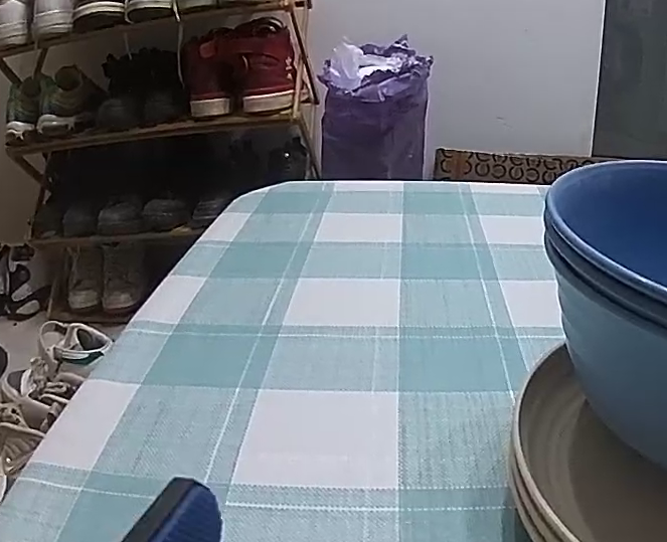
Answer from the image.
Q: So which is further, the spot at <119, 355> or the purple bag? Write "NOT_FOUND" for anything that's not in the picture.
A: purple bag
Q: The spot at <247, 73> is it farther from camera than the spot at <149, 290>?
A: no
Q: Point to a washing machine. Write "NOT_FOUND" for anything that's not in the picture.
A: NOT_FOUND
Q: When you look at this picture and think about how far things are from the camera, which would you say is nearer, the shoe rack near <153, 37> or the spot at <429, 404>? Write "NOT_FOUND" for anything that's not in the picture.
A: spot at <429, 404>
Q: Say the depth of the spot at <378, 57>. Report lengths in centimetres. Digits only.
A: 114.0
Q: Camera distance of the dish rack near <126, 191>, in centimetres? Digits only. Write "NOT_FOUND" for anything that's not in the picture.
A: NOT_FOUND
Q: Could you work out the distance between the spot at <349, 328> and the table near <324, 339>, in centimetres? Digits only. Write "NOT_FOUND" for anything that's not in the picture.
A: 2.0
